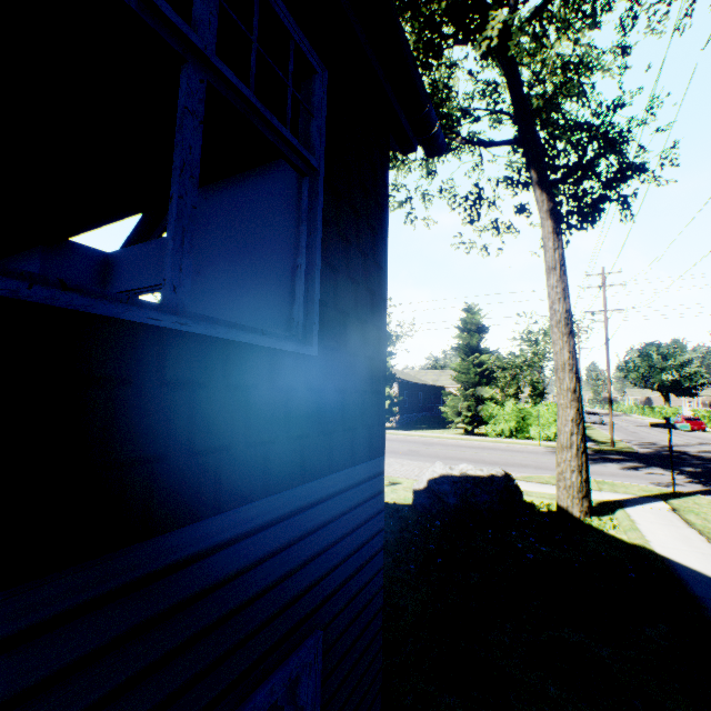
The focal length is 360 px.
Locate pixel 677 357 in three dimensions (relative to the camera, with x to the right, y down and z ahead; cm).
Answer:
(5575, 29, 6162)

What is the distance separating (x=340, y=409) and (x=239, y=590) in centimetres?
125

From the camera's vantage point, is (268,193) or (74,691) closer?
(74,691)

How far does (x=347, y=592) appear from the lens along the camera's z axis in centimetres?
262

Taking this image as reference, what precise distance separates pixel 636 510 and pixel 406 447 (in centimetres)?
1252

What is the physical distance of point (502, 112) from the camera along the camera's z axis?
1400cm

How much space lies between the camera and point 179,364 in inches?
57.6

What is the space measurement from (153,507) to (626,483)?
16073 millimetres

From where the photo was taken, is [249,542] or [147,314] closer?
[147,314]

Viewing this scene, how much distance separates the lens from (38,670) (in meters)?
1.03

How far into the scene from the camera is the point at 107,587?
1199 millimetres

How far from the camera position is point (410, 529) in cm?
821

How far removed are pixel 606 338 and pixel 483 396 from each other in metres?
8.87

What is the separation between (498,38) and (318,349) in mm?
12348

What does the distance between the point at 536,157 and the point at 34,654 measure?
41.9 ft

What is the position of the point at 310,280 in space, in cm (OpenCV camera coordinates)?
(-30, -50, 236)

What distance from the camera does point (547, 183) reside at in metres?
10.2

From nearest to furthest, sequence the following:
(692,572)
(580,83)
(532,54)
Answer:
(692,572) < (532,54) < (580,83)

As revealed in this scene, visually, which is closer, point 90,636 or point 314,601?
point 90,636

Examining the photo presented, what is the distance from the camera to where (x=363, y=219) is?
120 inches

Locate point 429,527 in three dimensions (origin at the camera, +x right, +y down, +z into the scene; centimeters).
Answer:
(174, 404, 838)

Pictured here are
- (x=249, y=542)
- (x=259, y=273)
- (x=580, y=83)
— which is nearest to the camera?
(x=249, y=542)

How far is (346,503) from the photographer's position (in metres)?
2.65
